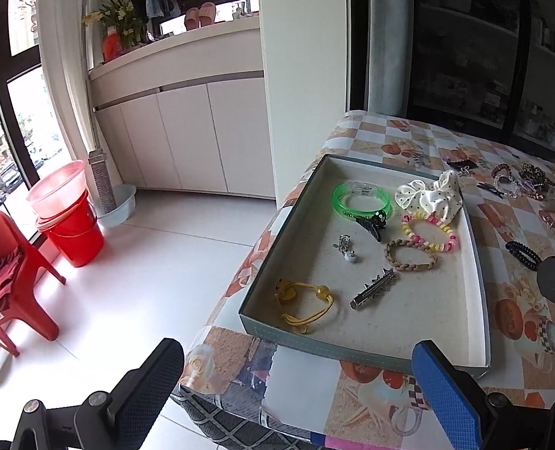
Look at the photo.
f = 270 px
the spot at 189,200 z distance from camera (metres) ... 1.462
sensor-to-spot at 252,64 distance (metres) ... 0.887
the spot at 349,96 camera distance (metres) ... 0.743
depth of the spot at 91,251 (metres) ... 1.188
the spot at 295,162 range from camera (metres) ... 0.961
